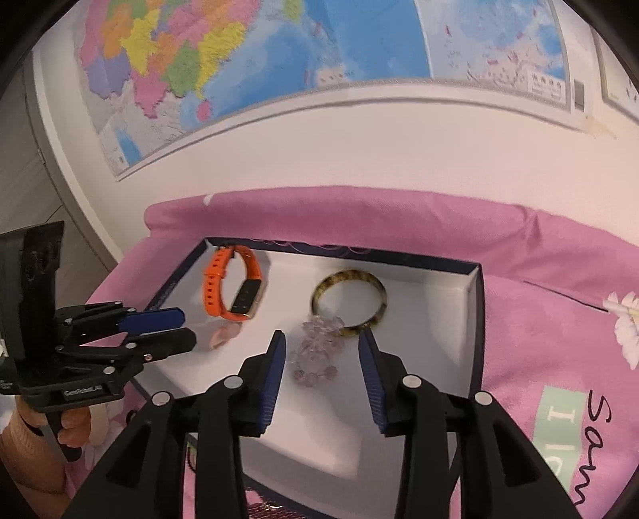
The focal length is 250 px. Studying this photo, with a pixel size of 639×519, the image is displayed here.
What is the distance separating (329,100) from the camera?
19.4 centimetres

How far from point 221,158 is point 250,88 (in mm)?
124

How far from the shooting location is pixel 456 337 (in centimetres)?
15.4

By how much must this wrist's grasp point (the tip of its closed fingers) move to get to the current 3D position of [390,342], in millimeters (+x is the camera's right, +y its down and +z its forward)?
(49, 11, 37)

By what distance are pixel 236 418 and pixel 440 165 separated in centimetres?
24.5

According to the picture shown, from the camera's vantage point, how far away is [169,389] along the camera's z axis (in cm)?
17.5

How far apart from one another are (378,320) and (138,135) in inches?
20.99

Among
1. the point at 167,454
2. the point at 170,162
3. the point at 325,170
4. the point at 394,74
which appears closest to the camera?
the point at 167,454

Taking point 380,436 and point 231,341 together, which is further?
point 231,341

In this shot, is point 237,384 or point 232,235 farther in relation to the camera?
point 232,235

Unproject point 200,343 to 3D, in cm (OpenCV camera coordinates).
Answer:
(-11.3, 6.3, 20.5)

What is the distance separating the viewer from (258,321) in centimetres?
20.8

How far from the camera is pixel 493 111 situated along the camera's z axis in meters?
0.13

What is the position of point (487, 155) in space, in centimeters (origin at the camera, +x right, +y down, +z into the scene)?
(15.2, -11.0, 16.5)

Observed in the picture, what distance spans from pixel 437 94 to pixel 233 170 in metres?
0.28

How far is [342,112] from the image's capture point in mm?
200

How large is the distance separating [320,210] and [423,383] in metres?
0.23

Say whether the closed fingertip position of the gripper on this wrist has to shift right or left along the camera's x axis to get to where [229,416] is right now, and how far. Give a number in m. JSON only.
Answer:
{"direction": "left", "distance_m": 0.028}

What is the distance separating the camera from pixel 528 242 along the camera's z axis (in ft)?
0.57

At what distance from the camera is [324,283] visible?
211 mm

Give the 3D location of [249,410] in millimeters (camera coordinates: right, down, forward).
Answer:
(-23, 43, 68)

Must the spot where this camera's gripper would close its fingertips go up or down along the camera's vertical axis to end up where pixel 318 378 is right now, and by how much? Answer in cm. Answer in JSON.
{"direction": "down", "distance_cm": 3.5}

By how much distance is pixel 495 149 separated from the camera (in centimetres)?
15.7

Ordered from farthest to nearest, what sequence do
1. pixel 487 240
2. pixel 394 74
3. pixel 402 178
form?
pixel 402 178, pixel 487 240, pixel 394 74

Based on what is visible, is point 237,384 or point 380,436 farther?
point 380,436

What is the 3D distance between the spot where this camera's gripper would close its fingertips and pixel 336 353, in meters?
0.05

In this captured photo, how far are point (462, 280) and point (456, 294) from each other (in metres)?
0.01
